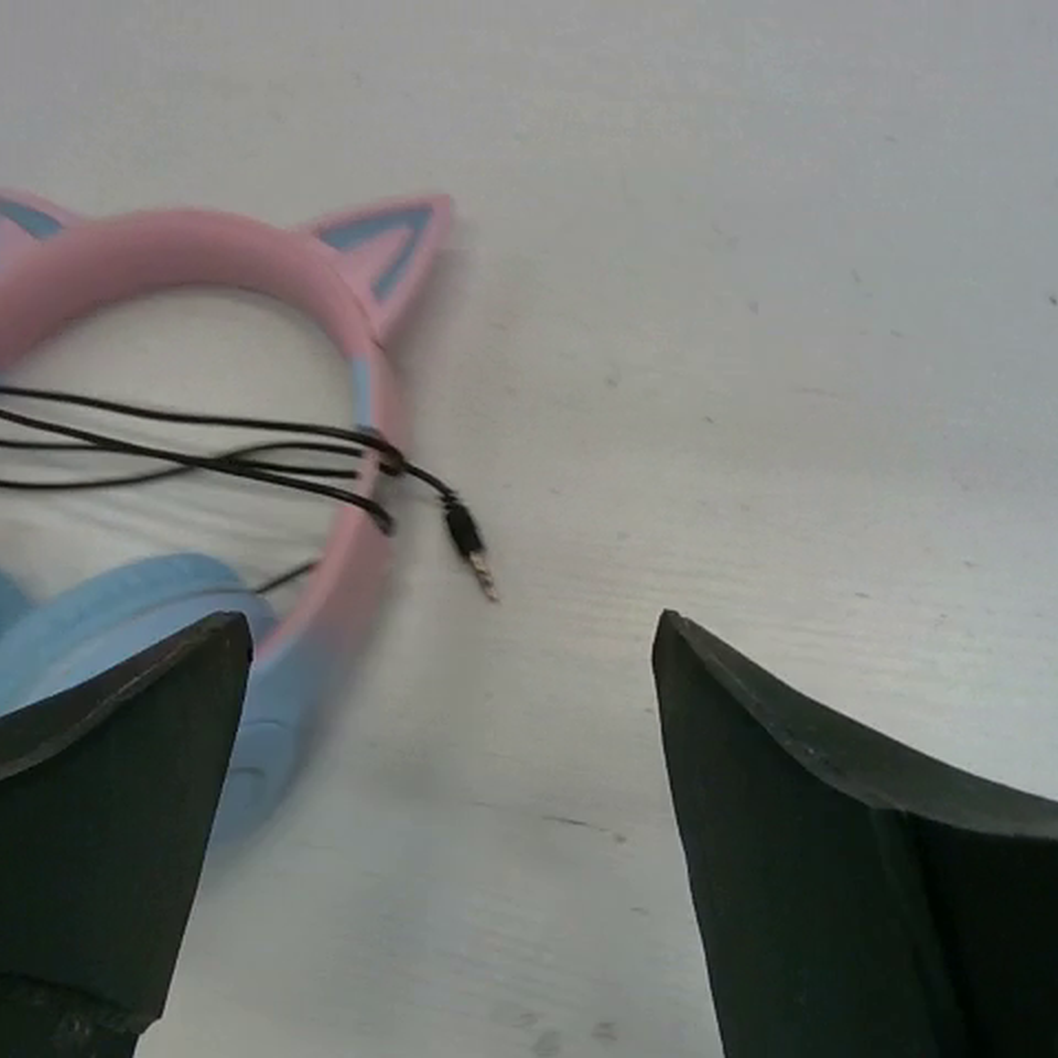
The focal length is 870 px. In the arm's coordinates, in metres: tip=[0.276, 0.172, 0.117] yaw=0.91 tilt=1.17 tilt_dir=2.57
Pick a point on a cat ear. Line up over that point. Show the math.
Cat ear: at (384, 243)
Spot straight below the gripper: (534, 697)
Offset right in the image ≈ -0.043 m
Offset up in the image ≈ 0.138 m
Image right, in the arm's axes = (cos(yaw), sin(yaw)) = (cos(0.91), sin(0.91)) = (0.614, 0.790)
Image up, in the arm's axes = (-sin(yaw), cos(yaw)) = (-0.790, 0.614)
Move = offset right * image right + offset up * image up = -0.043 * (0.614, 0.790) + 0.138 * (-0.790, 0.614) = (-0.135, 0.051) m
Target = tip + move = (0.276, 0.172) + (-0.135, 0.051) = (0.141, 0.223) m
Length of the move = sqrt((-0.135)^2 + 0.051^2) = 0.144 m
Lined up to begin with (within 0.02 m)? 0.144 >= 0.02, so no
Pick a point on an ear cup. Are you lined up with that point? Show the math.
Ear cup: at (128, 607)
Spot straight below the gripper: (534, 697)
Offset right in the image ≈ -0.085 m
Offset up in the image ≈ 0.015 m
Image right, in the arm's axes = (cos(yaw), sin(yaw)) = (cos(0.91), sin(0.91)) = (0.614, 0.790)
Image up, in the arm's axes = (-sin(yaw), cos(yaw)) = (-0.790, 0.614)
Move = offset right * image right + offset up * image up = -0.085 * (0.614, 0.790) + 0.015 * (-0.790, 0.614) = (-0.064, -0.058) m
Target = tip + move = (0.276, 0.172) + (-0.064, -0.058) = (0.212, 0.114) m
Length of the move = sqrt((-0.064)^2 + (-0.058)^2) = 0.086 m
Lined up (within 0.02 m)? 0.086 >= 0.02, so no
